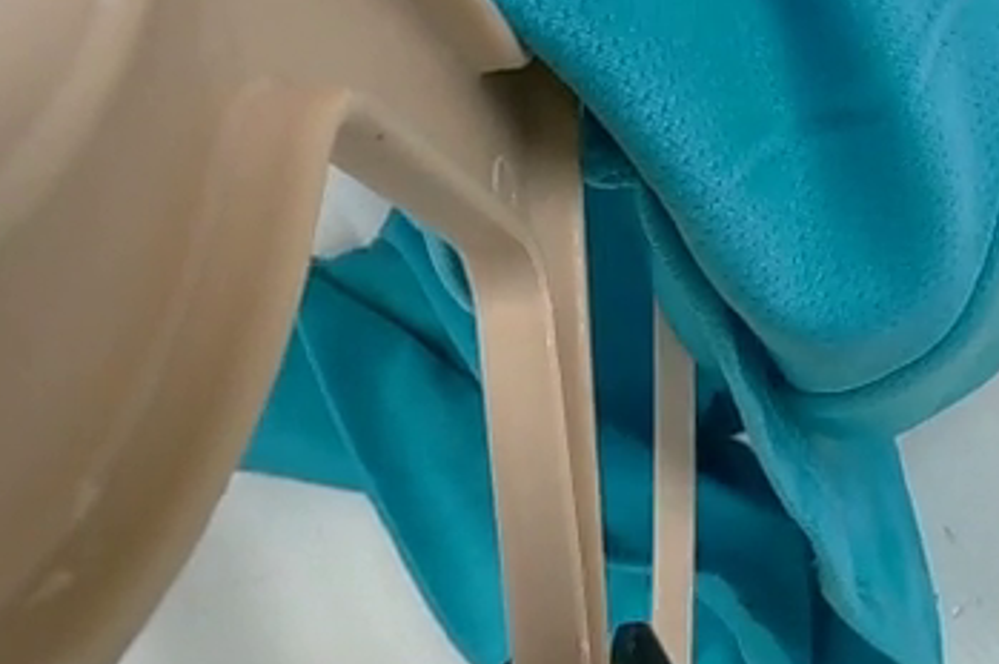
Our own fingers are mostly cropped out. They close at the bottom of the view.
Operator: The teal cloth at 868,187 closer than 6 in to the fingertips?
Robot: yes
